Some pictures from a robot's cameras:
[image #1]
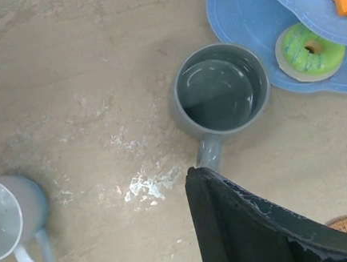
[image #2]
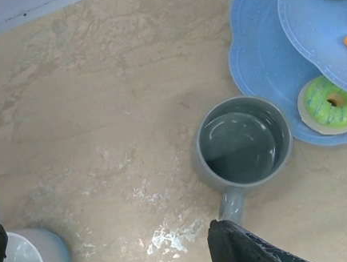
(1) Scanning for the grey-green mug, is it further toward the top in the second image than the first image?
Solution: no
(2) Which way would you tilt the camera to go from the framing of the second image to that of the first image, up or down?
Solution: down
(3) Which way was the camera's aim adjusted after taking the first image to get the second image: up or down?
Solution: up
